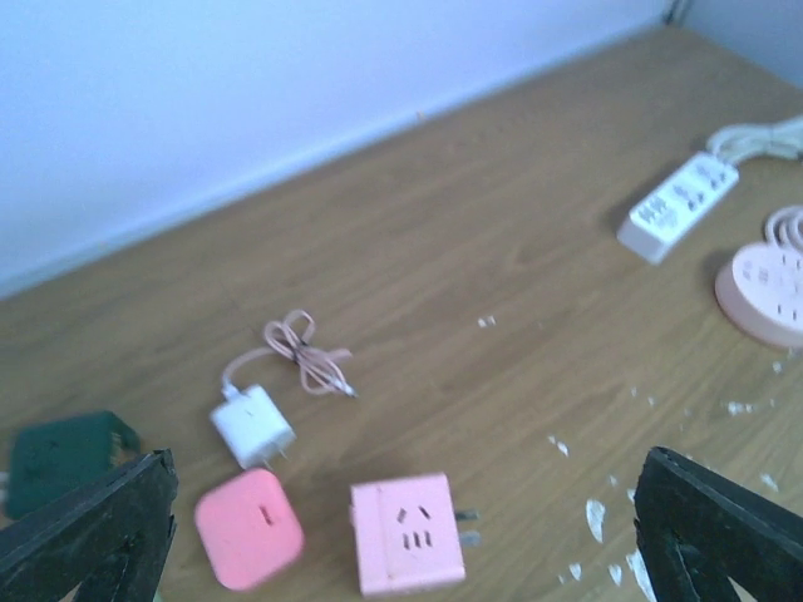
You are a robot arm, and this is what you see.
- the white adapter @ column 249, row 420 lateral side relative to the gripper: left
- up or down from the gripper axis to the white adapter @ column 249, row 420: down
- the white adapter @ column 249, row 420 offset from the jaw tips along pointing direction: 21.1cm
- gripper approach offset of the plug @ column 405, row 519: 13.5cm
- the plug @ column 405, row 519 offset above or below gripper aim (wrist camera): 16.6cm down
